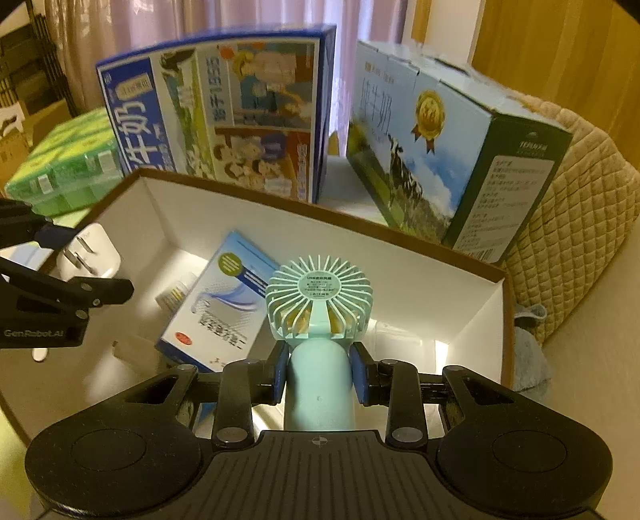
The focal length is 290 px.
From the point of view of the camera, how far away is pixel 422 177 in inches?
10.53

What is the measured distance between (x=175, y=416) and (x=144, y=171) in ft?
0.876

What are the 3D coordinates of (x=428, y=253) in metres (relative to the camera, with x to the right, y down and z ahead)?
(0.076, -0.017, 0.199)

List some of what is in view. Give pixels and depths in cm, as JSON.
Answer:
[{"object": "adapter", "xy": [89, 256], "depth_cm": 16.3}, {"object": "mint-green handheld fan", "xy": [318, 304], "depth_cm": 13.9}]

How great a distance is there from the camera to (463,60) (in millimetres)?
319

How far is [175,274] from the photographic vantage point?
1.015 feet

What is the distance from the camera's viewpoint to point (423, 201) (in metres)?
0.277

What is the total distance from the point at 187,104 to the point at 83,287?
0.774ft

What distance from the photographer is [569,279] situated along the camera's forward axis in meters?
0.462

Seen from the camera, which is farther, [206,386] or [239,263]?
[239,263]

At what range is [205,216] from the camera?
26.1 centimetres

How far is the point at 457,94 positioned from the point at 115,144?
424mm

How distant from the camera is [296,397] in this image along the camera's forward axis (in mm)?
113

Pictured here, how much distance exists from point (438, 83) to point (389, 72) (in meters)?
0.093

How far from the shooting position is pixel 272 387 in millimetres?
94

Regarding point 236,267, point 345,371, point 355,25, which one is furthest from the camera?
point 355,25

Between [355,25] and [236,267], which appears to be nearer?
[236,267]

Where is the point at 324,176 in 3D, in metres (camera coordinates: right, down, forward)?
(0.006, -0.139, 0.398)
